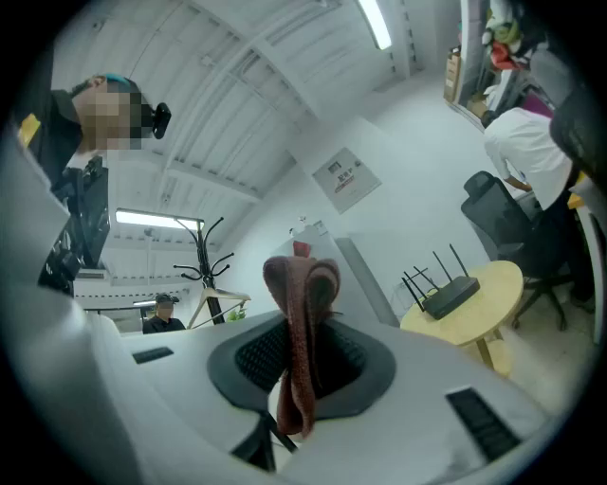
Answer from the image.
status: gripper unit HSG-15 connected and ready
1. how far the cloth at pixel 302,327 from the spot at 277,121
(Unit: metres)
2.07
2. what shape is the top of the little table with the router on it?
the tabletop is round.
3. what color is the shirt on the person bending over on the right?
white
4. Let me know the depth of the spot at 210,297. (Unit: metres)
0.58
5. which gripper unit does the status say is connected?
the connected gripper unit is HSG-15.
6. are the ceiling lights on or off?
on
